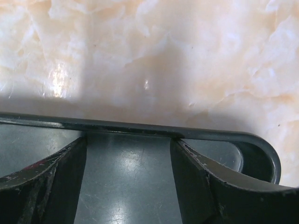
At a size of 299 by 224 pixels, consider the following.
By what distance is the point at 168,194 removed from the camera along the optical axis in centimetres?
16.8

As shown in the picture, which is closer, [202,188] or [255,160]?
[202,188]

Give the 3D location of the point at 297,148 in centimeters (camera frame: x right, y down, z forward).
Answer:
(12.5, 3.1, 17.9)

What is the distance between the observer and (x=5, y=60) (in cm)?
12.4

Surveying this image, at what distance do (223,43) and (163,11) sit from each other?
4.8 centimetres

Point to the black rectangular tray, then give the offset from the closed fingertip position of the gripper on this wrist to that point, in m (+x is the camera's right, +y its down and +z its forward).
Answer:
(216,134), offset (0.060, -0.006, -0.008)

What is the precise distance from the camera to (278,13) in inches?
5.57

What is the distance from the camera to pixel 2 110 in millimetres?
133

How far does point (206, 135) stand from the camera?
0.456 ft

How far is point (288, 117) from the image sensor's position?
0.552 ft

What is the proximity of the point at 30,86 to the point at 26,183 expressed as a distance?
0.089m

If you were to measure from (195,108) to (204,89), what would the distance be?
16 millimetres

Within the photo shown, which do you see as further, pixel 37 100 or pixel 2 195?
pixel 37 100

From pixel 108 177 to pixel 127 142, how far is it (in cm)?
3.3

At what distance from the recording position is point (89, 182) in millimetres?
155

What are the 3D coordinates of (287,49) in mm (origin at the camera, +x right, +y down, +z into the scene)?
(98, -45, 150)

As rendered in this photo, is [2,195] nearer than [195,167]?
Yes

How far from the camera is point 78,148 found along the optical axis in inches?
4.68
